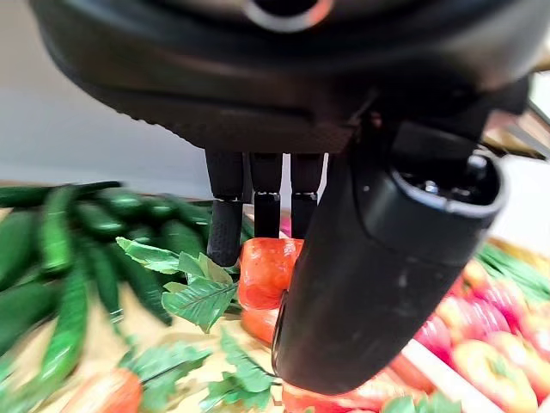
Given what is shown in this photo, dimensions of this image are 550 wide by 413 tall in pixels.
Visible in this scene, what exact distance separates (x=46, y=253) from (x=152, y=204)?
0.471ft

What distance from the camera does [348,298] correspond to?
60 mm

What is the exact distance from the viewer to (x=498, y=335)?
28.8cm

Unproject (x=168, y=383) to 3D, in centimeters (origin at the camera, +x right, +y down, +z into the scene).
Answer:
(-8.9, 12.4, 19.6)

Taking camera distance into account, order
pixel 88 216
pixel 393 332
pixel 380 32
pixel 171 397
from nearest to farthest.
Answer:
pixel 380 32 → pixel 393 332 → pixel 171 397 → pixel 88 216

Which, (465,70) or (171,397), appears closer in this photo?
(465,70)

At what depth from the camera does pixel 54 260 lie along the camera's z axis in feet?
0.890

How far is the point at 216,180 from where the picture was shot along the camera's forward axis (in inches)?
5.50

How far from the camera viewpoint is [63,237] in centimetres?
30.0

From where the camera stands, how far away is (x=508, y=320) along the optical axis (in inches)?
13.41

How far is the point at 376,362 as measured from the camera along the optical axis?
0.071m

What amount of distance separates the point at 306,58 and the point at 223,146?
0.044 m

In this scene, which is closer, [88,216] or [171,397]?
[171,397]

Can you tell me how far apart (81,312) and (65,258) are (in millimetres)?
74

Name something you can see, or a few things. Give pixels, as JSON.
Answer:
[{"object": "leafy orange carrot", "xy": [264, 271]}]

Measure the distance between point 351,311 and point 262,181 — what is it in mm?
99

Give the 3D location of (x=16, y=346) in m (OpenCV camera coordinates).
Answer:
(-0.211, 0.100, 0.200)

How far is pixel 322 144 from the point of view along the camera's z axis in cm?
7.1
